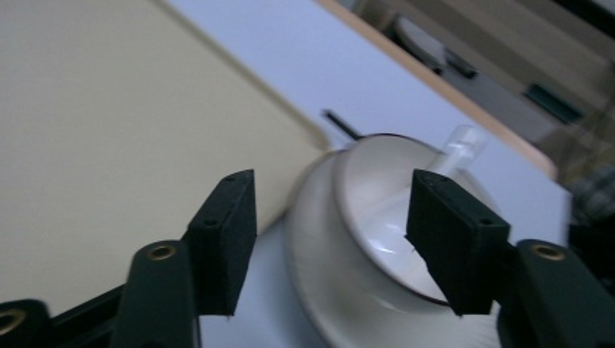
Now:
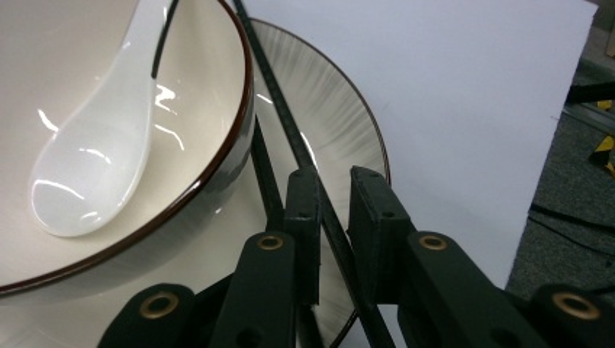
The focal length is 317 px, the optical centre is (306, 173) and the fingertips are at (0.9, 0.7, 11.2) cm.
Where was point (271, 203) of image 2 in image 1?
[469, 282]
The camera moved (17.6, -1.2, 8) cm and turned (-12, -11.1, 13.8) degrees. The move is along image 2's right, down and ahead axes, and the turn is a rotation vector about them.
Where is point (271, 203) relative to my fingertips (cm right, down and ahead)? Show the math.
In image 1: (469, 282)
Lens distortion: small
Corrected for the turn = (469, 282) rotated by (12, 11.1, -13.8) degrees = (564, 169)
Parallax in x = 564 - 271 = 293 px
Pixels from centre = 564 - 306 = 258 px
Depth = (focal length * move right - pixels from centre * move ahead) / parallax = (317 * 17.6 - 258 * 8) / 293 = (5579.2 - 2064) / 293 = 3515.2 / 293 = 12.0 cm
Right of the camera = (x - centre x) * depth / focal length = (271 - 306) * 12.0 / 317 = -1.3 cm
Down from the camera = (y - centre y) * depth / focal length = (203 - 173) * 12.0 / 317 = 1.1 cm
Offset = (right, down, depth) - fingertips = (-1.3, 1.1, 12.0) - (0.9, 0.7, 11.2) = (-2.2, 0.4, 0.8) cm
Is that point where the fingertips would close? maybe
